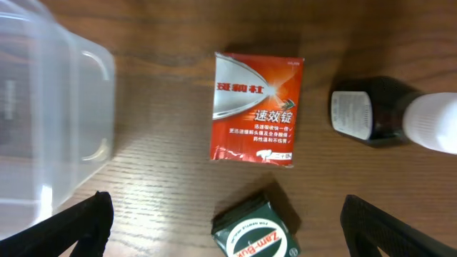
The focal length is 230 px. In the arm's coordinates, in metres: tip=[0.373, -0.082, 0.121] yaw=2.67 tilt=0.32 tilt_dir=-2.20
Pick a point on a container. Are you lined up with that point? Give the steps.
Container: pixel (58, 70)
Spot straight below the gripper: (220, 155)
Error right in the picture ≈ -0.146 m
Error up in the picture ≈ 0.073 m
Picture right, in the arm's axes = (cos(yaw), sin(yaw)) = (cos(2.67), sin(2.67)) = (-0.891, 0.454)
Picture up, in the arm's axes = (-sin(yaw), cos(yaw)) = (-0.454, -0.891)
Move = error right × picture right + error up × picture up = -0.146 × (-0.891, 0.454) + 0.073 × (-0.454, -0.891) = (0.097, -0.131) m
New position = tip + move = (0.373, -0.082) + (0.097, -0.131) = (0.470, -0.213) m
Distance to move = √(0.097² + (-0.131)²) = 0.163 m
Lined up (within 0.02 m)? 0.163 ≥ 0.02, so no
